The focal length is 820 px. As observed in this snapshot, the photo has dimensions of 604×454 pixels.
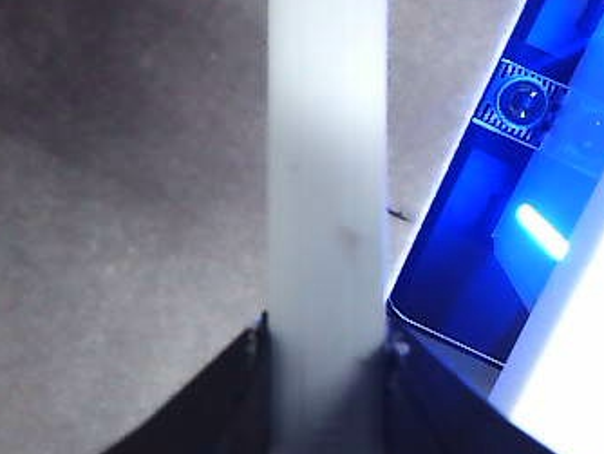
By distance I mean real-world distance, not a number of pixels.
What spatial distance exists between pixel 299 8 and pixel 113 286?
15.0 cm

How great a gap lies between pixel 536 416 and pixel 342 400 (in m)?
0.149

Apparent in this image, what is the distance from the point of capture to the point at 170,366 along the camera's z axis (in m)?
0.246

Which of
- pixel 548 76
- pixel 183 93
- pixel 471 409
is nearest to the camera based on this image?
pixel 471 409

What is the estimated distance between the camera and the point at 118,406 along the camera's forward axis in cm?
24.8

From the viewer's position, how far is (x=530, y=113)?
2.863ft

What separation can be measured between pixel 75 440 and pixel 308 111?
0.566 ft

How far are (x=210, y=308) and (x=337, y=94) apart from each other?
14.1 centimetres

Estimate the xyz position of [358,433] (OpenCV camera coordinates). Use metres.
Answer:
(0.008, 0.029, 0.116)

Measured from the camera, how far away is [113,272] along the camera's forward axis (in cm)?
24.1

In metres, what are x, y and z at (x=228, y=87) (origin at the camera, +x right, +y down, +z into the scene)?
(-0.021, -0.040, 0.232)

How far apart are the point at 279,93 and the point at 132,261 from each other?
5.47 inches

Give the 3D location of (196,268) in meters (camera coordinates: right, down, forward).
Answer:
(-0.031, 0.012, 0.240)

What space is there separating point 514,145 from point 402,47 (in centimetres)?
68.8

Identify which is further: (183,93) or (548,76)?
(548,76)

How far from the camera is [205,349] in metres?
0.245

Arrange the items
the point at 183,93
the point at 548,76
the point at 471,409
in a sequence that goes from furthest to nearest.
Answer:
the point at 548,76 → the point at 183,93 → the point at 471,409

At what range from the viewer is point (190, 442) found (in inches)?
3.71

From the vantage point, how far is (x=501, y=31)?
0.750 feet

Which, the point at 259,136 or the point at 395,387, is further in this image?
the point at 259,136

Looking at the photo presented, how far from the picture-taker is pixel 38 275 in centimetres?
24.1

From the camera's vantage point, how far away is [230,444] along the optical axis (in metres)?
0.100

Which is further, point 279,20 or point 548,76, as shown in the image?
point 548,76
